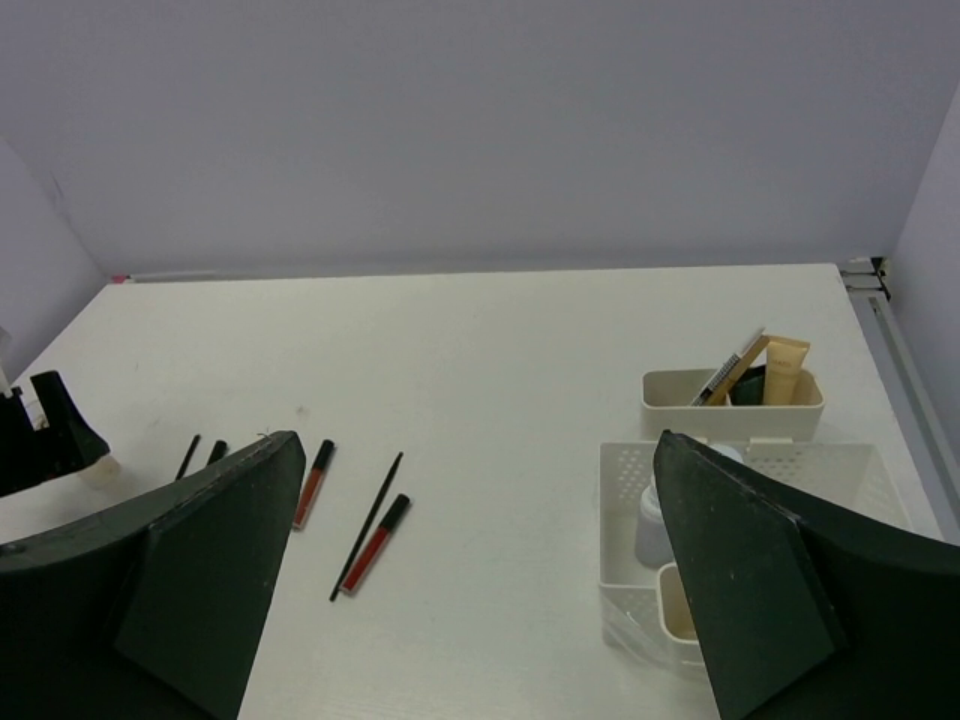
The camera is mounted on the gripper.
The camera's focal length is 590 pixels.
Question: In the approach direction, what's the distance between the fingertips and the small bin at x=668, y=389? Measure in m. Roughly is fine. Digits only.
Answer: 0.21

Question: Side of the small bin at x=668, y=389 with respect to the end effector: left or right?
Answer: right

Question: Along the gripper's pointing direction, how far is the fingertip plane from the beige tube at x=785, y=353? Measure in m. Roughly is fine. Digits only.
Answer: 0.20

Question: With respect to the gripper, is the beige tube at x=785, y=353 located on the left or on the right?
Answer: right

